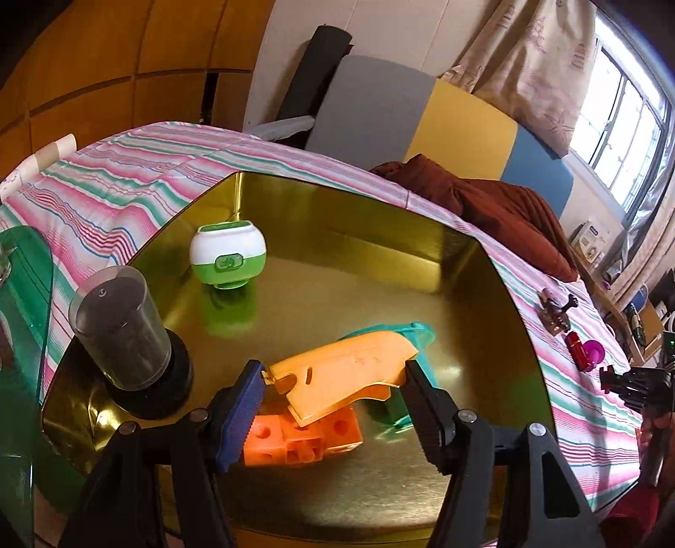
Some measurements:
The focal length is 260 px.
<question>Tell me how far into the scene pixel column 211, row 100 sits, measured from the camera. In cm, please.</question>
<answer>77.9</answer>
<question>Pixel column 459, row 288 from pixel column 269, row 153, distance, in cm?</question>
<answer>38.3</answer>
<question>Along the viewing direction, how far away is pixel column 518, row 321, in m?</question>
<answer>0.170</answer>
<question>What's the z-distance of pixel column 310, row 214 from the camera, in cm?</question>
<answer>25.9</answer>
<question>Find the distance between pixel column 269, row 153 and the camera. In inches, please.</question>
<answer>16.1</answer>
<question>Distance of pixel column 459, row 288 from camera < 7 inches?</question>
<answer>nope</answer>
